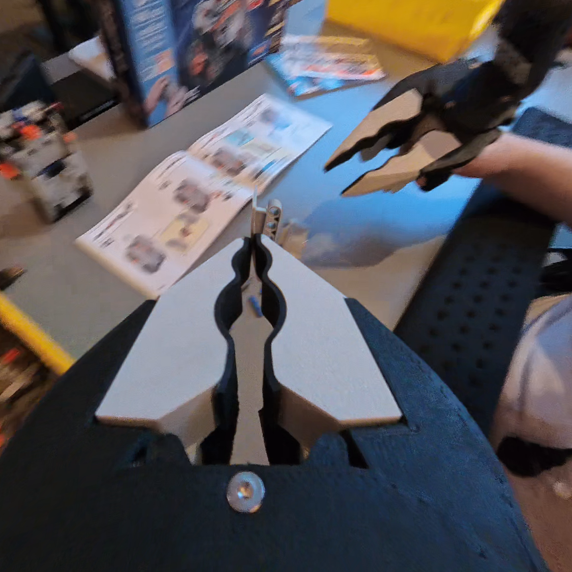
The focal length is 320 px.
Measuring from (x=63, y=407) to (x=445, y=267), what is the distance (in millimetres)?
375

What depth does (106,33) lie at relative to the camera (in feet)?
1.114

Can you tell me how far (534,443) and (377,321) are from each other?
1.039ft

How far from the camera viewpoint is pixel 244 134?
447 millimetres

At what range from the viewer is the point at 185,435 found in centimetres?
6.9

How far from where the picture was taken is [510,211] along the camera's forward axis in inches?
16.44

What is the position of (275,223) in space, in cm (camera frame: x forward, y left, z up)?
(15.9, 0.7, 3.2)

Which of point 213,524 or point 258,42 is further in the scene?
point 258,42

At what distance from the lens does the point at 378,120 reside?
291 mm

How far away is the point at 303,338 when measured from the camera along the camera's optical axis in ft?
0.276

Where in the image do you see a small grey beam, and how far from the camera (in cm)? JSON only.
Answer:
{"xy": [266, 217], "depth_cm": 15.6}

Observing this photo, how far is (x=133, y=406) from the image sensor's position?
65 millimetres

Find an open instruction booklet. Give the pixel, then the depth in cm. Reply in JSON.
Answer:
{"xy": [204, 192], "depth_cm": 37.4}

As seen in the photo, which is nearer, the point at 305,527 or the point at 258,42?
the point at 305,527

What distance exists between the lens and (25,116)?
26.3 centimetres

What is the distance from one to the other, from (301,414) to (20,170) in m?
0.349

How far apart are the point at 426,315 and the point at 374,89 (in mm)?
420

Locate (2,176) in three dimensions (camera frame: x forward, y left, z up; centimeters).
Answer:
(36.2, 35.9, 13.8)
